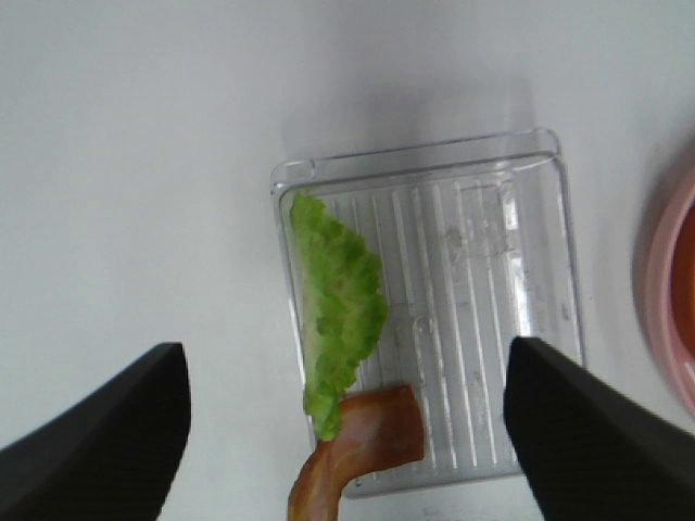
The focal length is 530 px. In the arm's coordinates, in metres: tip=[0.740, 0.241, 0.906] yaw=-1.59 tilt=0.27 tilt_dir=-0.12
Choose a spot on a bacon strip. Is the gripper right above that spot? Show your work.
Bacon strip: at (382, 431)
Where the gripper would land: (334, 293)
Gap right in the image ≈ 0.031 m
Gap up in the image ≈ -0.090 m
Image right, in the arm's axes = (cos(yaw), sin(yaw)) = (cos(-1.59), sin(-1.59)) = (-0.019, -1.000)
Image up, in the arm's axes = (-sin(yaw), cos(yaw)) = (1.000, -0.019)
Move = gap right * image right + gap up * image up = 0.031 * (-0.019, -1.000) + (-0.090) * (1.000, -0.019) = (-0.091, -0.029) m
Goal = tip + move = (0.740, 0.241) + (-0.091, -0.029) = (0.649, 0.212) m
Length of the move = sqrt((-0.091)^2 + (-0.029)^2) = 0.096 m
Lined up (within 0.02 m)? 0.096 >= 0.02, so no
